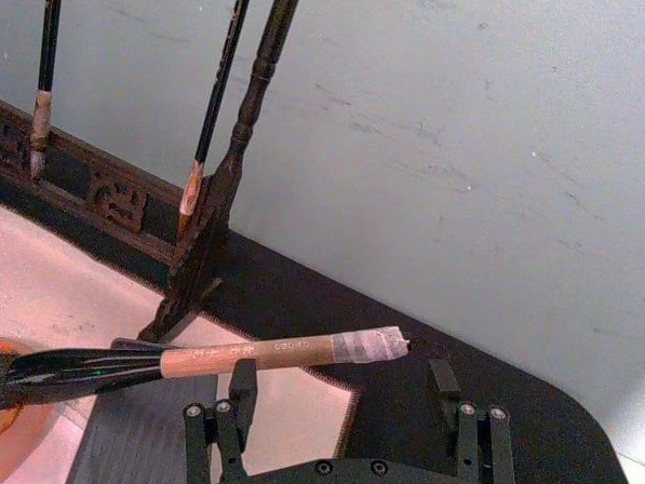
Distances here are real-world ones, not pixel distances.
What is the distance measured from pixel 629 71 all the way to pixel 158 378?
0.407 meters

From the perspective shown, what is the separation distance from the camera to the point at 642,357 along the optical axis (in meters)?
0.419

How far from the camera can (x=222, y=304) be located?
1.220 feet

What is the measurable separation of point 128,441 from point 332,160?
0.314 metres

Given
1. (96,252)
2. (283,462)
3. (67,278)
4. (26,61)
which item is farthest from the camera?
(26,61)

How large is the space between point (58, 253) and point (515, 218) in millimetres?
408

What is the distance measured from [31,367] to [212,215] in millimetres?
129

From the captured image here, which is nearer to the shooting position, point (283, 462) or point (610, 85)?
point (283, 462)

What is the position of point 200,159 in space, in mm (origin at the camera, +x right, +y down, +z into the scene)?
(-76, -52, 265)

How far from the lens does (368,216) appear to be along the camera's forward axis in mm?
447

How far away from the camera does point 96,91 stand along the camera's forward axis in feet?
1.577

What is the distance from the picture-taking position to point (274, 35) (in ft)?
0.781

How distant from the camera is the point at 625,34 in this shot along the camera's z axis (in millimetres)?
332

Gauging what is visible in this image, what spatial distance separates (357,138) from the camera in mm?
421

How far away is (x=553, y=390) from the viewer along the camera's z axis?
0.433 metres

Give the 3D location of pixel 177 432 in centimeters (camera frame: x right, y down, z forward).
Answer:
(-7.0, 9.2, 20.5)

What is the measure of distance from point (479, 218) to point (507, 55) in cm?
14.8

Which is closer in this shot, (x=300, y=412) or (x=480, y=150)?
(x=300, y=412)

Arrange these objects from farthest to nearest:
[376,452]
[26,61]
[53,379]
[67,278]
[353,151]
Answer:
[26,61], [353,151], [67,278], [376,452], [53,379]

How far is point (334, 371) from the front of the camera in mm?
350

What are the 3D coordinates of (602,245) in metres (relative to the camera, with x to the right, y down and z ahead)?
(0.260, 0.003, 0.392)

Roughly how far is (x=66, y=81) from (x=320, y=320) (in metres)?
0.402
